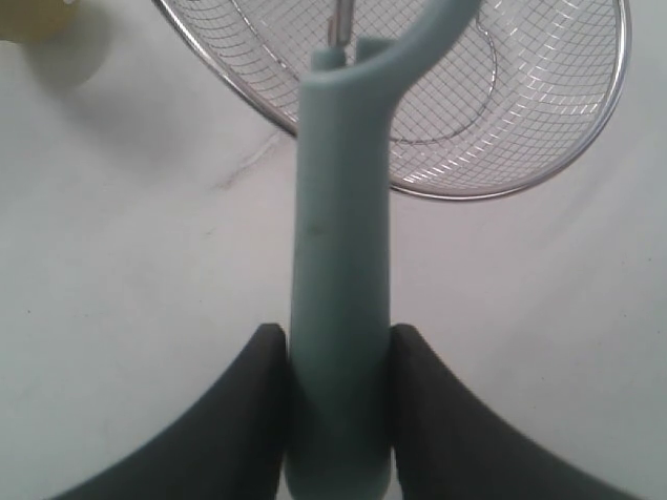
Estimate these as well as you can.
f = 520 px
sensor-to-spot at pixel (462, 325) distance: 30.7 cm.
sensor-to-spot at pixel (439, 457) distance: 7.0 cm.
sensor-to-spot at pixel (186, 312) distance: 28.9 cm.
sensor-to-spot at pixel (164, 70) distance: 29.9 cm.
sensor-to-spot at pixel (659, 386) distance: 31.6 cm.
